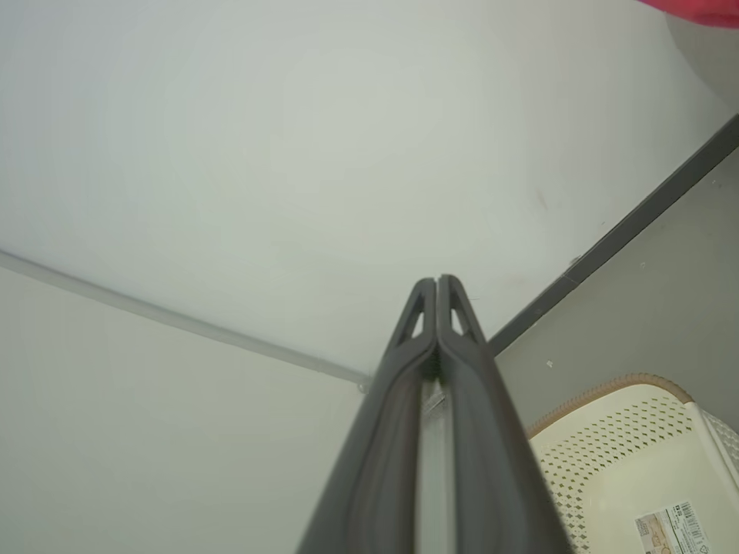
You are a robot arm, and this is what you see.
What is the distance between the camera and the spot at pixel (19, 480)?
57.9 cm.

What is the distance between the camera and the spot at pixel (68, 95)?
56.2 cm.

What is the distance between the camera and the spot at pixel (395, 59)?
47.3 cm.

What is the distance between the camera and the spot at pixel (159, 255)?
75.9 cm.

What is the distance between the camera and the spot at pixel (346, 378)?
90.3 cm.

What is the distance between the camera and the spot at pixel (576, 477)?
50.2 cm.

